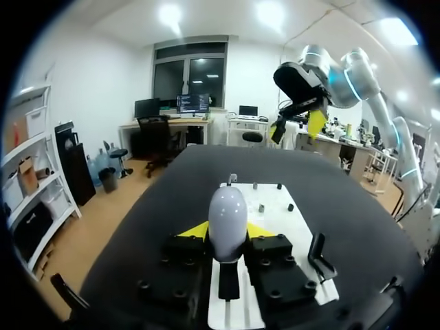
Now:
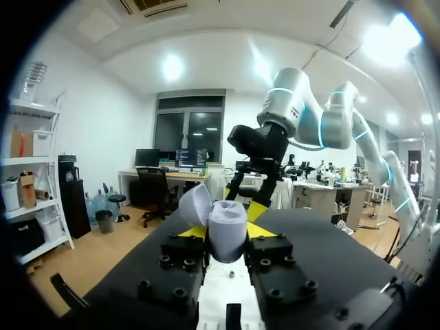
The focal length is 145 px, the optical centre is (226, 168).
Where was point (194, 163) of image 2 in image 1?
[197, 108]
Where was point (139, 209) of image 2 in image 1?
[142, 160]
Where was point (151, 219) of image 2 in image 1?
[155, 169]
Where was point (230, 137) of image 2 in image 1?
moved
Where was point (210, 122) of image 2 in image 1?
[212, 68]
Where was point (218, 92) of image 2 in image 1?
[221, 38]
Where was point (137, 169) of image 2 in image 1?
[138, 119]
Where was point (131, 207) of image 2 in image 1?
[134, 159]
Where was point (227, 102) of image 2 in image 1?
[230, 48]
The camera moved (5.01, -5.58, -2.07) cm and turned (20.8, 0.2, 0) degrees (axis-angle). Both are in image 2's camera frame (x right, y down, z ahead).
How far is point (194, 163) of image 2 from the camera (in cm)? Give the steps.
Match in image 1: (197, 108)
Lens distortion: too large to triangulate
Depth ≈ 253.0 cm
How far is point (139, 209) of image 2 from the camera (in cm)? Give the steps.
Match in image 1: (142, 160)
Lens distortion: too large to triangulate
Depth ≈ 232.1 cm
